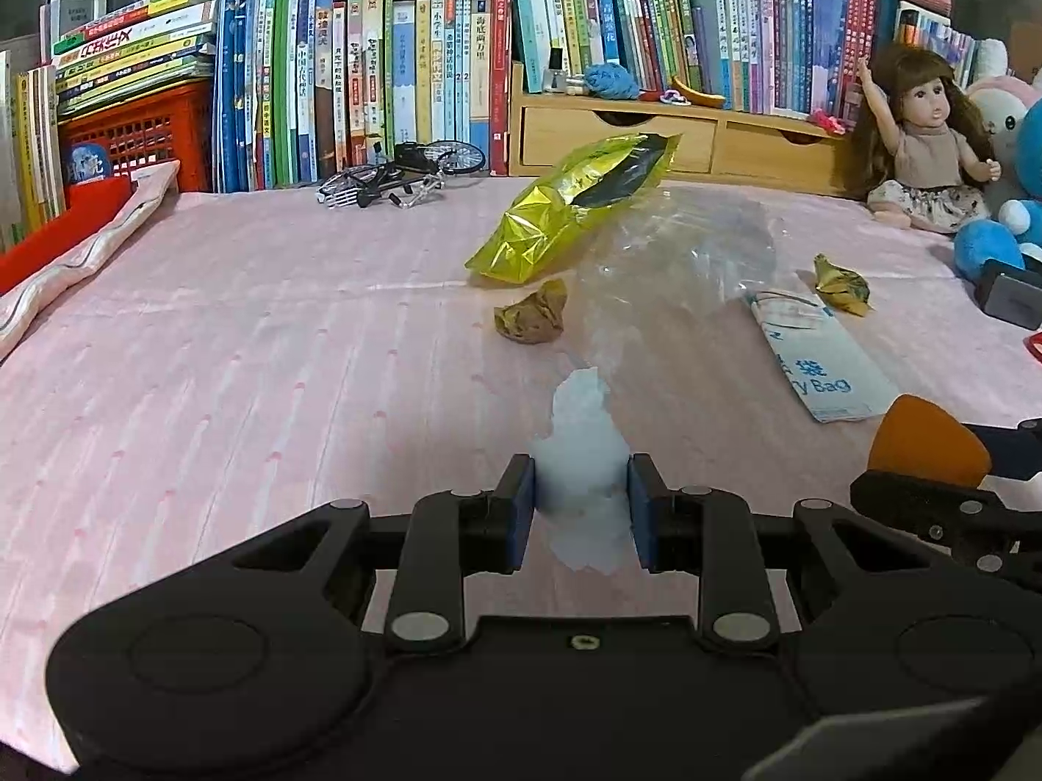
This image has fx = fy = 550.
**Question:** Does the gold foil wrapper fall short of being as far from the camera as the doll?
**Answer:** yes

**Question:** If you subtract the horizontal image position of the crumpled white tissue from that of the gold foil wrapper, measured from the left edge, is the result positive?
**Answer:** yes

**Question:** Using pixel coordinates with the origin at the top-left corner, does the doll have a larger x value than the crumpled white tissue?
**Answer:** yes

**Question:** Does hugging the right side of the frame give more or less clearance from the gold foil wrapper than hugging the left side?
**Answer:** less

